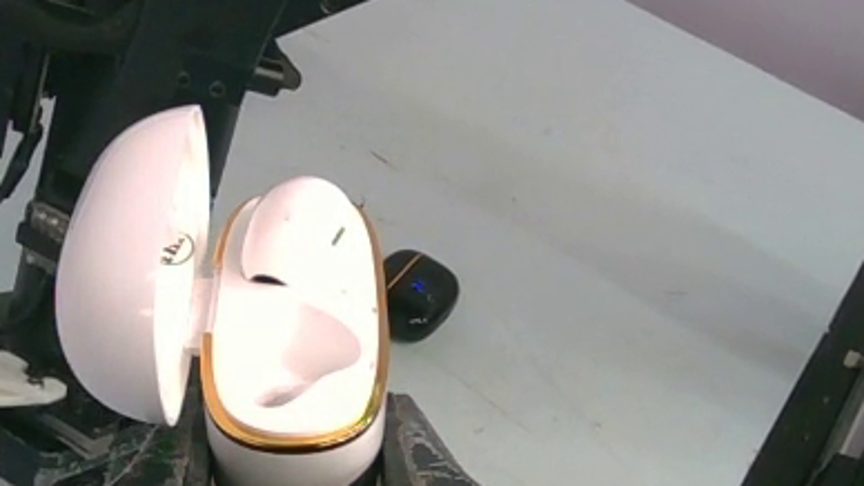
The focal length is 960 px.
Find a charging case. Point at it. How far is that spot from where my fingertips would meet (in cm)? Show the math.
Where the fingertips would meet: at (307, 408), depth: about 14.9 cm
Charging case: at (259, 302), depth: about 12.2 cm
Forward = object depth - fingertip depth = 12.2 - 14.9 = -2.7 cm
Right of the fingertips: about -0.6 cm
Down from the fingertips: about -1.7 cm
Total distance = sqrt(forward^2 + right^2 + down^2) = sqrt((-2.7)^2 + (-0.6)^2 + (-1.7)^2) = 3.2 cm
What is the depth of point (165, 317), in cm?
11.1
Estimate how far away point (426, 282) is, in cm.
49.4
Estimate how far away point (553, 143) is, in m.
0.63
